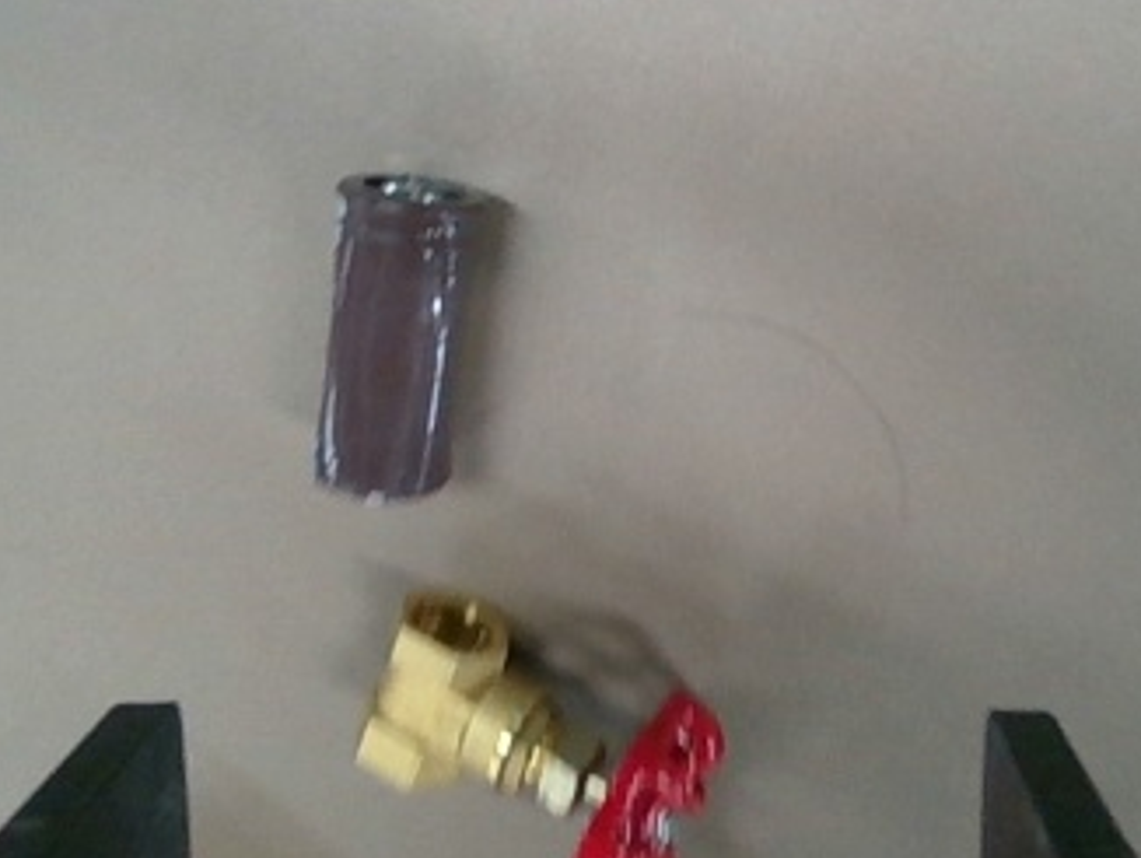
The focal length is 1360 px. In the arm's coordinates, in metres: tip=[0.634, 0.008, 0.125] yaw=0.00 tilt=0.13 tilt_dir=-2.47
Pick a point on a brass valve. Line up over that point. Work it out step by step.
Brass valve: at (537, 754)
Going straight down, the gripper lands at: (683, 459)
Error right in the picture ≈ -0.029 m
Error up in the picture ≈ -0.057 m
Picture right, in the arm's axes = (cos(yaw), sin(yaw)) = (cos(0.00), sin(0.00)) = (1.000, 0.000)
Picture up, in the arm's axes = (-sin(yaw), cos(yaw)) = (0.000, 1.000)
Move = error right * picture right + error up * picture up = -0.029 * (1.000, 0.000) + (-0.057) * (0.000, 1.000) = (-0.029, -0.057) m
New position = tip + move = (0.634, 0.008) + (-0.029, -0.057) = (0.605, -0.049) m
Distance to move = sqrt((-0.029)^2 + (-0.057)^2) = 0.064 m
Lined up already (within 0.02 m)? 0.064 >= 0.02, so no
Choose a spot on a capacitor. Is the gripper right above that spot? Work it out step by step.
Capacitor: at (404, 334)
Going straight down, the gripper lands at: (683, 459)
Error right in the picture ≈ -0.051 m
Error up in the picture ≈ 0.033 m
Picture right, in the arm's axes = (cos(yaw), sin(yaw)) = (cos(0.00), sin(0.00)) = (1.000, 0.000)
Picture up, in the arm's axes = (-sin(yaw), cos(yaw)) = (0.000, 1.000)
Move = error right * picture right + error up * picture up = -0.051 * (1.000, 0.000) + 0.033 * (0.000, 1.000) = (-0.051, 0.033) m
New position = tip + move = (0.634, 0.008) + (-0.051, 0.033) = (0.583, 0.041) m
Distance to move = sqrt((-0.051)^2 + 0.033^2) = 0.061 m
Lined up (within 0.02 m)? 0.061 >= 0.02, so no
